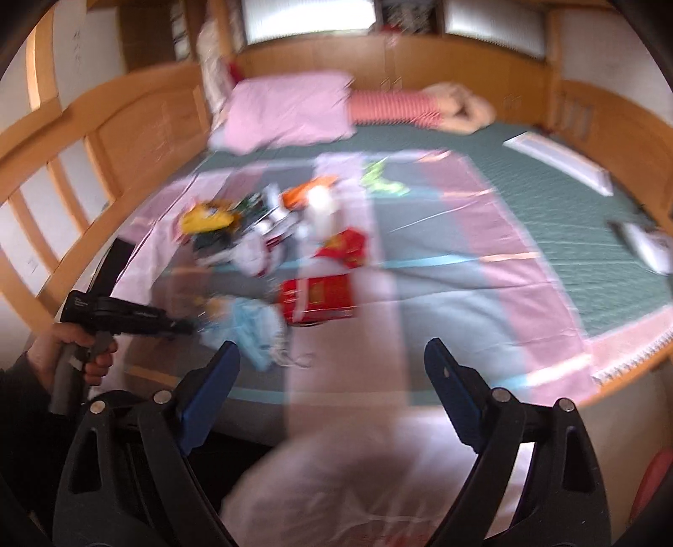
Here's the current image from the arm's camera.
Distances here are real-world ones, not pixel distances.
The vector from the point at (501, 401) to the point at (409, 325) has a length of 247 mm.
The vector from the point at (223, 112) to the point at (253, 360) has a length of 1151 mm.
The vector from the point at (300, 410) to the point at (424, 403) has a length of 133 mm.
Relative to the camera, the point at (300, 410) sits at a depth of 251 mm.
